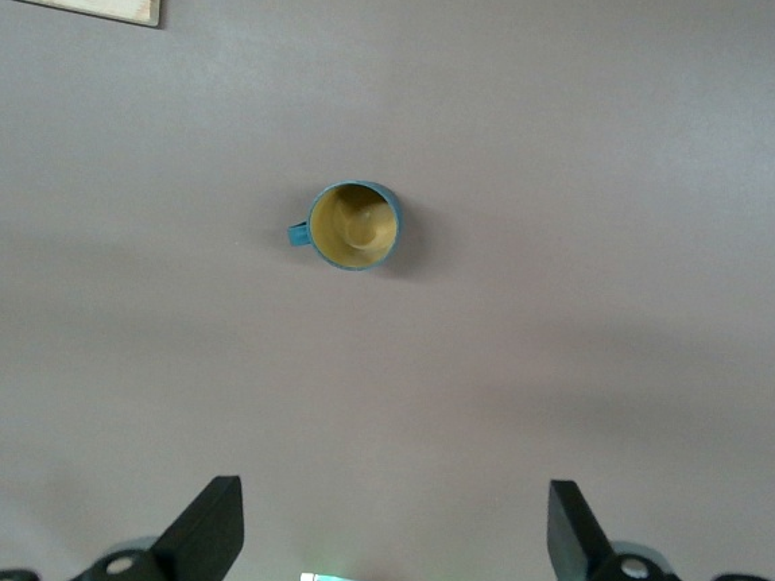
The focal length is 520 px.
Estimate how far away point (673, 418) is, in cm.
60.7
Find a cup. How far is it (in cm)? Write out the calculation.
Location: (352, 225)
Opposite edges: (313, 203), (395, 244)
Span in the image = sqrt((395 - 313)^2 + (244 - 203)^2) = 92 px
Real span: about 10.0 cm
Depth = focal length * real span / span in the image = 520 * 10.0 / 92 = 56.5 cm
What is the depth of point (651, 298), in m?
0.574
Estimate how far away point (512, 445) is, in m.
0.623
